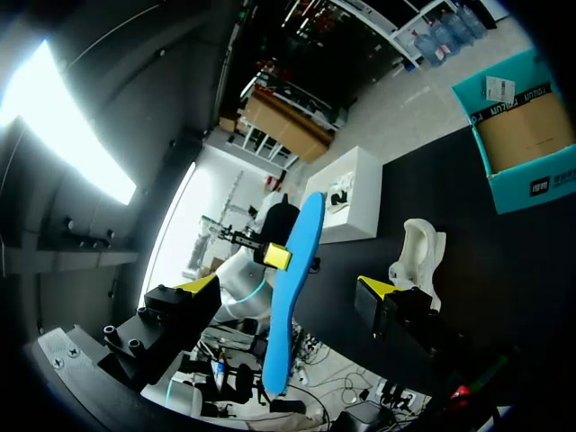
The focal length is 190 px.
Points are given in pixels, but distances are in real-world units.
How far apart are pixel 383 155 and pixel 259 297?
6.707 ft

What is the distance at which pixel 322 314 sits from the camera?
647 millimetres

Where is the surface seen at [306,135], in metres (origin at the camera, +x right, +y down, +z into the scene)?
(0.314, -1.429, 3.343)

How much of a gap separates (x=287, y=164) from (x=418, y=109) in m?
4.014

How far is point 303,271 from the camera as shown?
0.166m

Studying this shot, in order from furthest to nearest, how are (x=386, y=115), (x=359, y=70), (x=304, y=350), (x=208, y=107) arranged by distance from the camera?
(x=208, y=107) > (x=359, y=70) > (x=386, y=115) > (x=304, y=350)

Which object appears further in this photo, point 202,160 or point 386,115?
point 202,160

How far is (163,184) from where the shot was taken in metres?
4.270

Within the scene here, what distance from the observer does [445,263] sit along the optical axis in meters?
0.322

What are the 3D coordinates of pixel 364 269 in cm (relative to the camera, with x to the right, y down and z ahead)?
(24.6, 18.7, 56.8)

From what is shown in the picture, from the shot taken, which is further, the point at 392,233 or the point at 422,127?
the point at 422,127

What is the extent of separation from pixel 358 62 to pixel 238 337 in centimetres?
540.1

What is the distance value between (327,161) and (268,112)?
141.6cm

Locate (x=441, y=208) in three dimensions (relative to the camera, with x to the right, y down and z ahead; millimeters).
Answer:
(401, -10, 386)

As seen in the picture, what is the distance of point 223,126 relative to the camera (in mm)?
4714

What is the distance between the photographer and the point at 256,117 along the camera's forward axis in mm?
3413

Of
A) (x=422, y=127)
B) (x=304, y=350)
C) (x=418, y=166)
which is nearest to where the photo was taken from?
(x=418, y=166)

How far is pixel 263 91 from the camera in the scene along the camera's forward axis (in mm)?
2951

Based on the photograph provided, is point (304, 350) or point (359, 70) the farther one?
point (359, 70)

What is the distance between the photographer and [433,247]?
1.055 ft

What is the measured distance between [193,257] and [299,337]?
1365 millimetres

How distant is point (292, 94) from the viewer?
304.1cm

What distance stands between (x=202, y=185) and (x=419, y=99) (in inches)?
197.14
